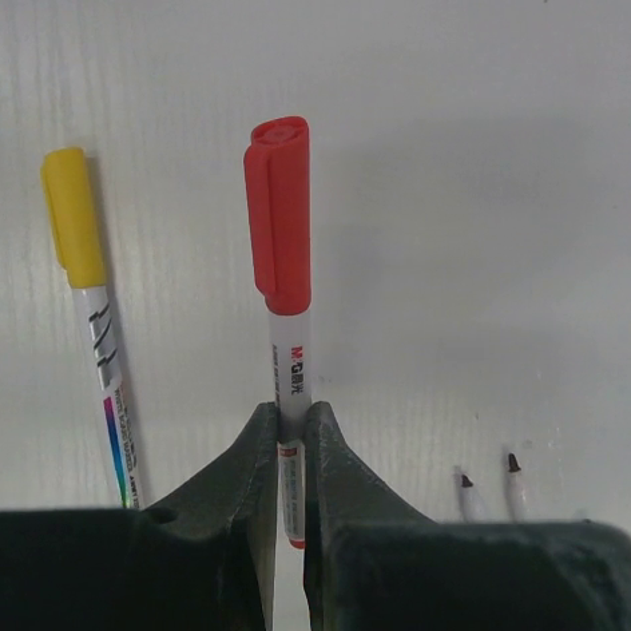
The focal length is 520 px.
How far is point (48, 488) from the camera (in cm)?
17.7
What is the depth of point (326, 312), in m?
0.179
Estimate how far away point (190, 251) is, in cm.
17.0
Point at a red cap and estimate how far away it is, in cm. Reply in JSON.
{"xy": [278, 153], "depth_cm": 9.5}
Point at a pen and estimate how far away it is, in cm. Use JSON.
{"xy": [72, 226], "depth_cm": 15.7}
